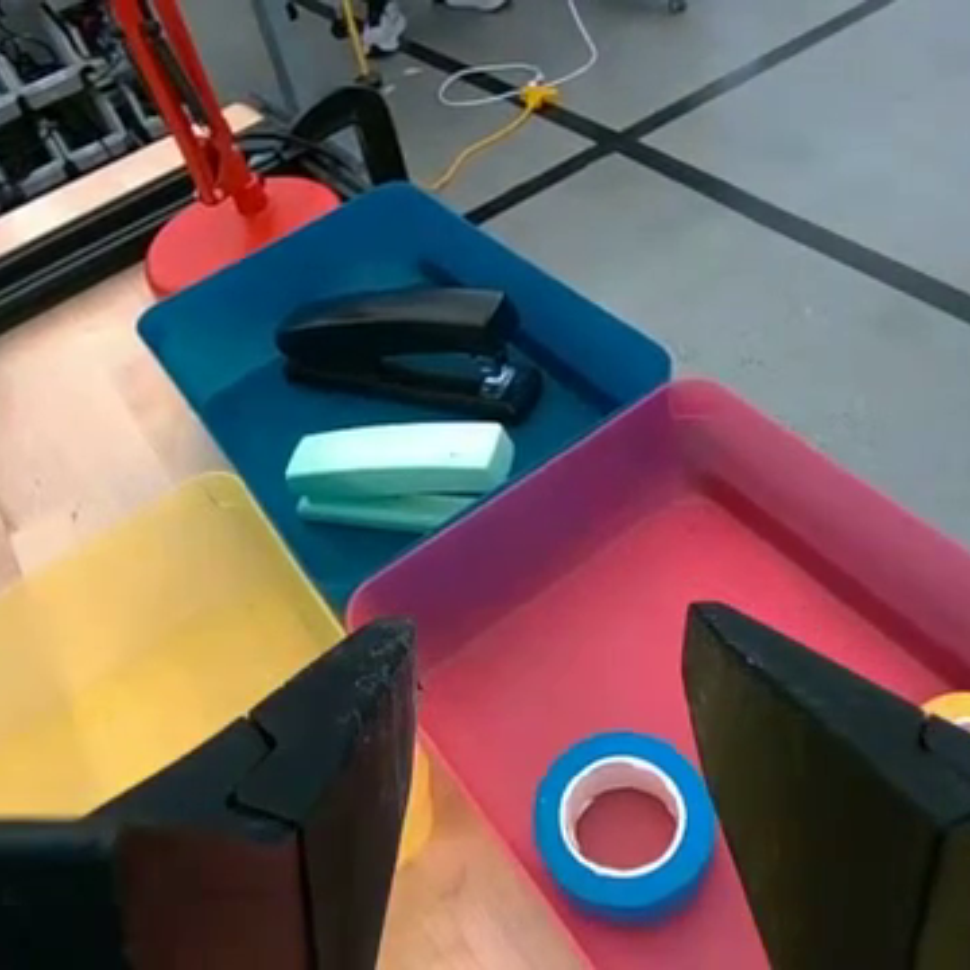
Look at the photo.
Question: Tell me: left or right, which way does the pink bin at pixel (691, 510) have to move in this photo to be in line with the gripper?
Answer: Left

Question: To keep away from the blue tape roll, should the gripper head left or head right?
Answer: Left

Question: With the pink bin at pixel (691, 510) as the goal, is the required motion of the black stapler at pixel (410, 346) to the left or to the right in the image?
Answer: Right

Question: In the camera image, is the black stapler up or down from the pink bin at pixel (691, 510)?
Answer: Up

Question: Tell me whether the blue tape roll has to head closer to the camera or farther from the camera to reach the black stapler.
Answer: Farther

